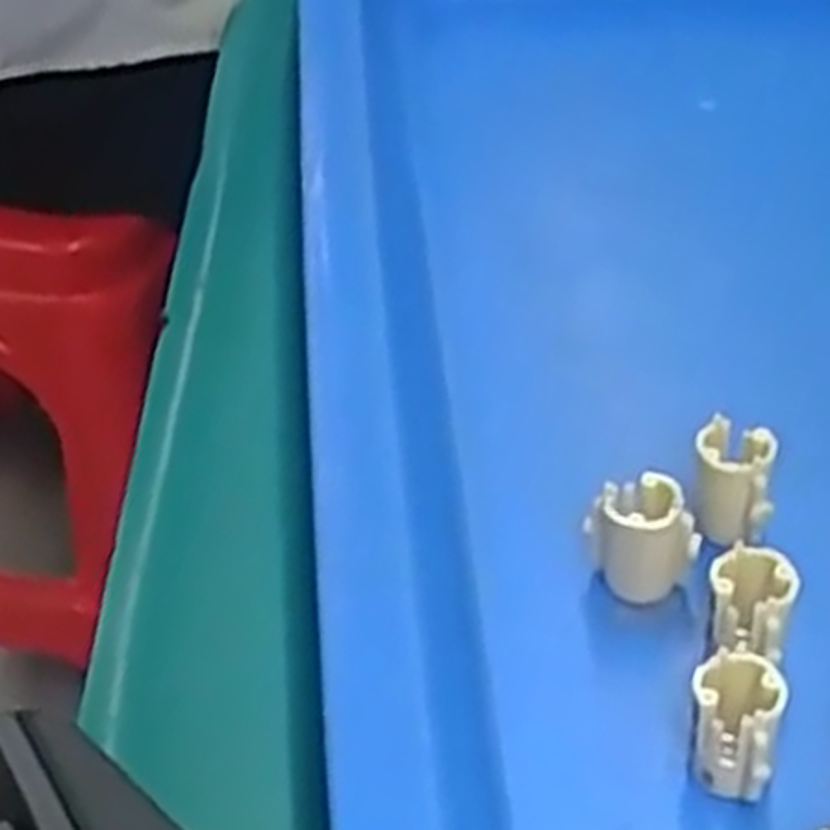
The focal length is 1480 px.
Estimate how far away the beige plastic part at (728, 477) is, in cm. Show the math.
Edges: (729, 420), (717, 544)
Actual size ≈ 2.3 cm
Size in the image = sqrt((729 - 717)^2 + (544 - 420)^2) = 125 px
Depth = focal length * actual size / size in the image = 1480 * 2.3 / 125 = 27.2 cm
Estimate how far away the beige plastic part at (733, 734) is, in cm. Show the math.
Edges: (748, 651), (717, 796)
Actual size ≈ 2.4 cm
Size in the image = sqrt((748 - 717)^2 + (796 - 651)^2) = 148 px
Depth = focal length * actual size / size in the image = 1480 * 2.4 / 148 = 24.0 cm
